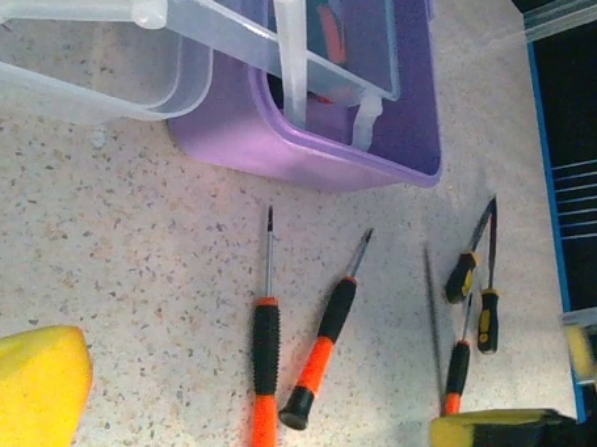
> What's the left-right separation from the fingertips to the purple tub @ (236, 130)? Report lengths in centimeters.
left 4.4 cm
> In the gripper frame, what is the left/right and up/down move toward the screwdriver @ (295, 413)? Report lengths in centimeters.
left 2.3 cm; down 15.3 cm
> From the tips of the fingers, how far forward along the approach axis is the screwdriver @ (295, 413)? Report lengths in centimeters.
about 10.4 cm
